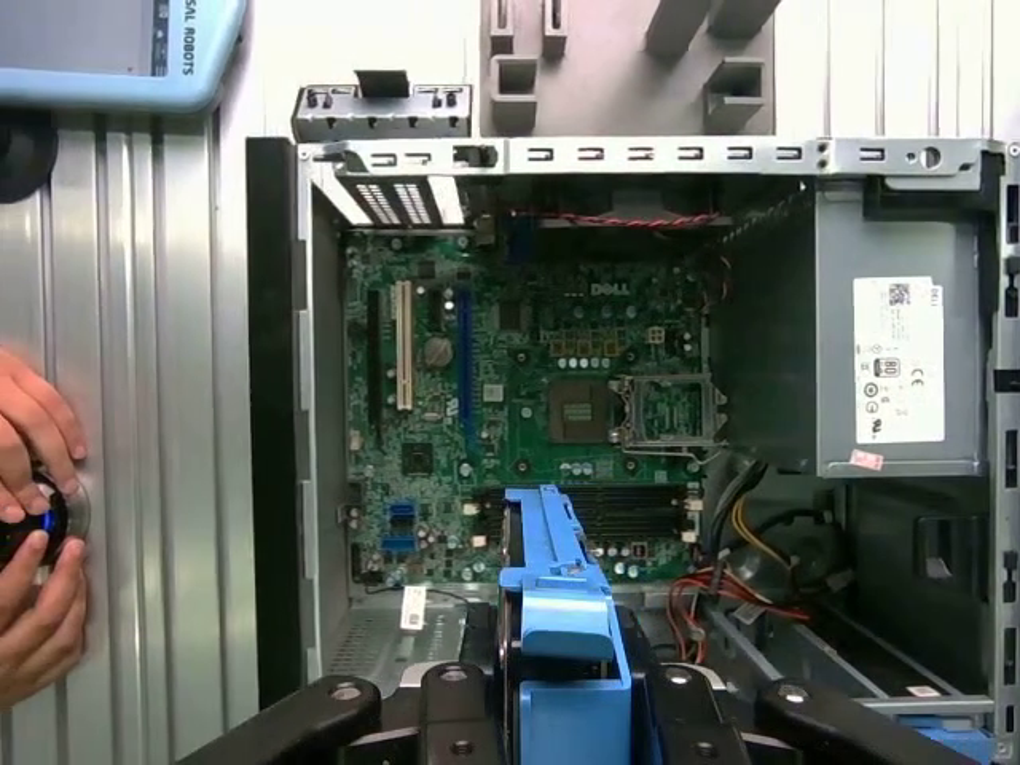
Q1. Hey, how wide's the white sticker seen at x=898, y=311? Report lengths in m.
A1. 0.042

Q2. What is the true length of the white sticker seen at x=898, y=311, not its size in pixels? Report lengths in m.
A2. 0.077

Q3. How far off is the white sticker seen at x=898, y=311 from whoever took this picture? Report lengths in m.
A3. 0.293

